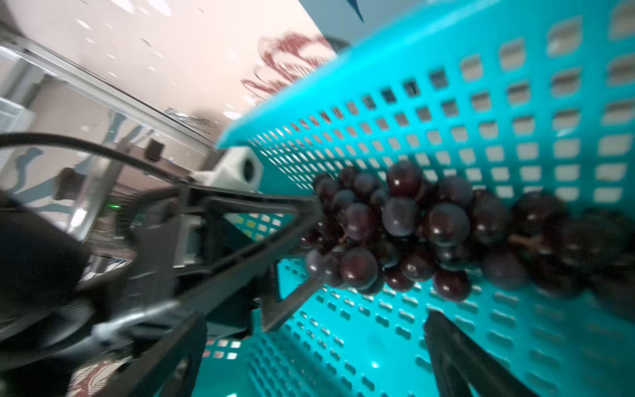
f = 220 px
Relative to my gripper, is the teal basket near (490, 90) on the left or the right?
Right.

How much reach is still needed along the approach axis to get level with the teal basket? Answer in mm. Roughly is fine. Don't use digits.
Thirty-one millimetres.

In the image, to point at the teal basket, up or down for the end effector?
Up.

